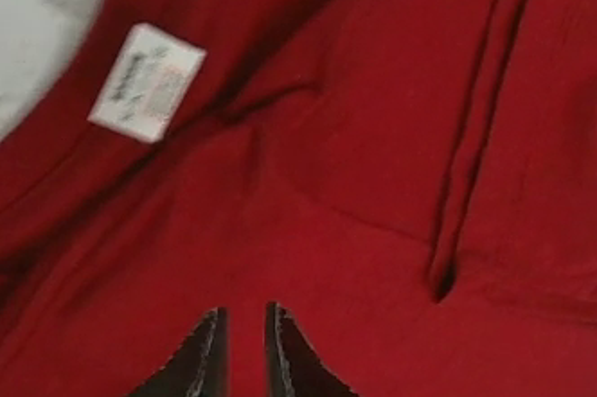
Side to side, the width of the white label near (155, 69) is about 2 centimeters.
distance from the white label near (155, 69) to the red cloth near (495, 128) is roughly 11 centimeters
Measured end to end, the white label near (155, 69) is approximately 3 centimeters.
